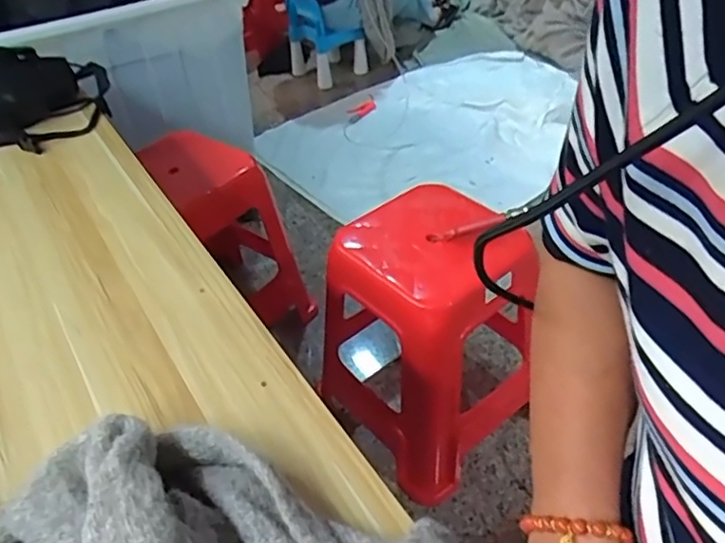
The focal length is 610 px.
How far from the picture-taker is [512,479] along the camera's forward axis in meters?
1.293

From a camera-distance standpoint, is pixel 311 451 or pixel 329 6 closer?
pixel 311 451

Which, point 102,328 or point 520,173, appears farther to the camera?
point 520,173

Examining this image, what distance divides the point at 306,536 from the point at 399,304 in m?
0.631

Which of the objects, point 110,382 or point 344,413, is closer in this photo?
point 110,382

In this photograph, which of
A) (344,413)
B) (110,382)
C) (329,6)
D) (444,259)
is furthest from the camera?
(329,6)

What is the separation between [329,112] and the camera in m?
2.479

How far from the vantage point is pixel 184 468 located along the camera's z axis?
1.804 ft

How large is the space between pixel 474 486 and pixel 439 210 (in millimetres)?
586

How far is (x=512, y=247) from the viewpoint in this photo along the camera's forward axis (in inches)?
43.49

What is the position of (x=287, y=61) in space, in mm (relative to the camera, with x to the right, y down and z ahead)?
(-339, -950, 2766)

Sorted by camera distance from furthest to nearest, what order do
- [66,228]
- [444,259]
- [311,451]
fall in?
[444,259], [66,228], [311,451]

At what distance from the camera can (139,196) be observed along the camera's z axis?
92.0 centimetres

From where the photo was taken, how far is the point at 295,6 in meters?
2.636

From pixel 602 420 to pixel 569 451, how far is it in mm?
26

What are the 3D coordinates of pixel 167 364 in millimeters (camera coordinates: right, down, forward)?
(-215, 102, 675)

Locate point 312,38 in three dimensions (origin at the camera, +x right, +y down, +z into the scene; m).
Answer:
(-0.224, -1.039, 2.731)

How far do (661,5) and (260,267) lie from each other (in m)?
1.733

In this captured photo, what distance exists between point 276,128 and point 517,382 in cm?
155.3

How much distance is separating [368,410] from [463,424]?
8.79 inches

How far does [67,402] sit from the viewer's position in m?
0.646

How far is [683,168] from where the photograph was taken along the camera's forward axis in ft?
0.749

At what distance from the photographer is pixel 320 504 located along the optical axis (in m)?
0.536
